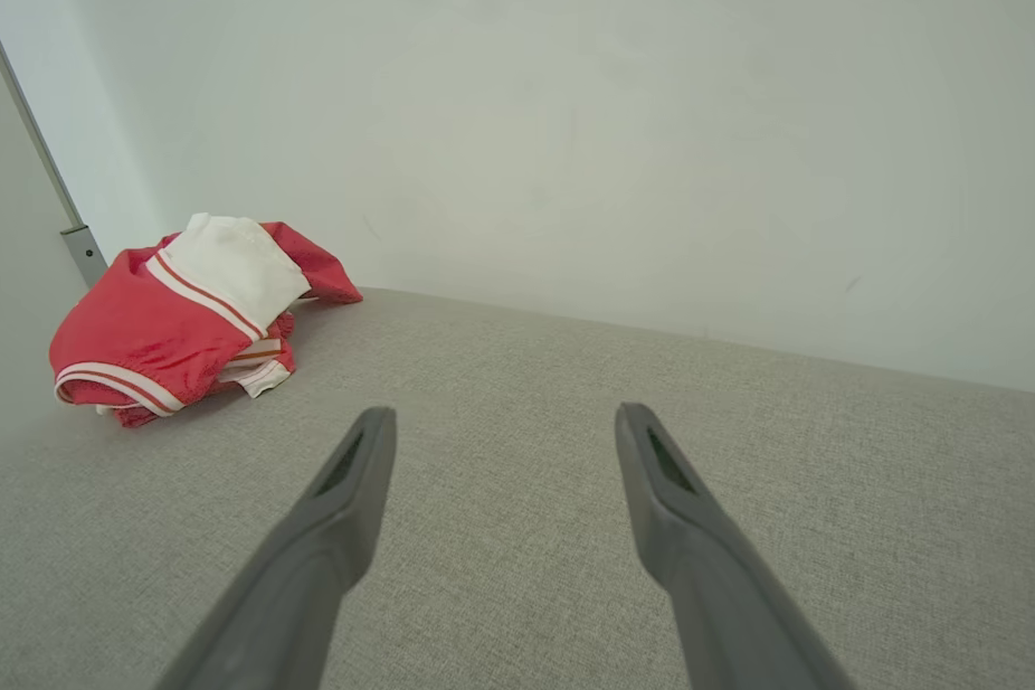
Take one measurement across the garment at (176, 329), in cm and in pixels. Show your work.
True size ≈ 25.9 cm
Edges: (55, 390), (331, 253)
Size in pixels = √((331 − 55)² + (390 − 253)²) = 308 px
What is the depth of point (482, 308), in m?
0.51
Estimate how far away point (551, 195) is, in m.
0.59
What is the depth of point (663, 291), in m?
0.58
